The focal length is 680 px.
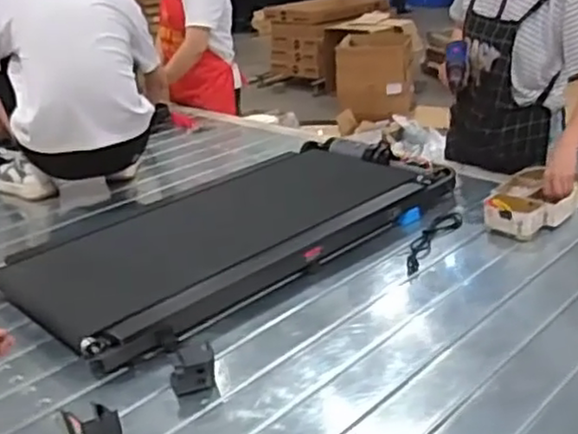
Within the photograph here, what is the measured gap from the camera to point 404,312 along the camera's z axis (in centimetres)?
136.3

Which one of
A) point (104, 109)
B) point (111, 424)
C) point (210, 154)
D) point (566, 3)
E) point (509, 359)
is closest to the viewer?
point (111, 424)

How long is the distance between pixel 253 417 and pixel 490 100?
1.210m

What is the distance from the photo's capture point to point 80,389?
46.82 inches

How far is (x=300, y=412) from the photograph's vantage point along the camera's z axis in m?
1.065

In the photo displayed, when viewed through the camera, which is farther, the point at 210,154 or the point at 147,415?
the point at 210,154

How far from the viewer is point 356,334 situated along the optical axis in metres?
1.312

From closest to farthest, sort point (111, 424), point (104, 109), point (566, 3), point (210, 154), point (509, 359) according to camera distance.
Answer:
1. point (111, 424)
2. point (509, 359)
3. point (566, 3)
4. point (104, 109)
5. point (210, 154)

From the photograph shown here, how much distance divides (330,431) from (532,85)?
123.9cm

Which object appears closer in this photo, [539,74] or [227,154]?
[539,74]

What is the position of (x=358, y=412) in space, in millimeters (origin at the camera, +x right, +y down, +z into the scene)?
(112, 309, 1061)

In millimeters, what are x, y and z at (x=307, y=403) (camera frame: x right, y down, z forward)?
(32, 301, 1095)

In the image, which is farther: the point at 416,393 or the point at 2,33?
the point at 2,33

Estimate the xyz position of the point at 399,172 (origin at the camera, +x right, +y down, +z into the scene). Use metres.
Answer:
(0.297, -0.117, 1.795)

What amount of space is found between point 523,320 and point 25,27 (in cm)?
156.5

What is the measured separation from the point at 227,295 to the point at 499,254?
636mm

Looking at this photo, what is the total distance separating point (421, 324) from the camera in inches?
51.66

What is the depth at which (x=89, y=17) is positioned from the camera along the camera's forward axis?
1997mm

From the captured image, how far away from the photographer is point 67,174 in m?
2.129

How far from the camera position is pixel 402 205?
5.418ft

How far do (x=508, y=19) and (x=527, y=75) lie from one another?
0.527 ft

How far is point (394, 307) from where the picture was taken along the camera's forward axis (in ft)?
4.527

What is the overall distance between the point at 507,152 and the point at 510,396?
993mm
